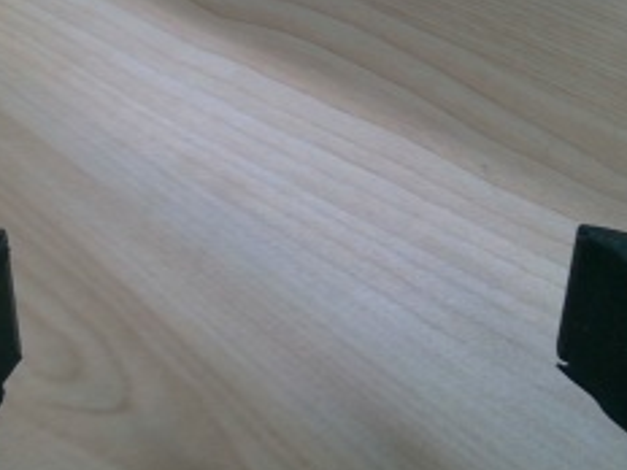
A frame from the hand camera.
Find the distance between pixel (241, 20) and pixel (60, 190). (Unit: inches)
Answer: 3.2
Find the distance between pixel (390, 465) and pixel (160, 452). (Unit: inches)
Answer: 1.9
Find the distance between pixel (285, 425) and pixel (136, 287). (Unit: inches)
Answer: 1.9
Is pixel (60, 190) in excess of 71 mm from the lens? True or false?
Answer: True
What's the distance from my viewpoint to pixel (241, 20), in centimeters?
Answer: 18.6
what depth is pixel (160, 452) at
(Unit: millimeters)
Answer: 124
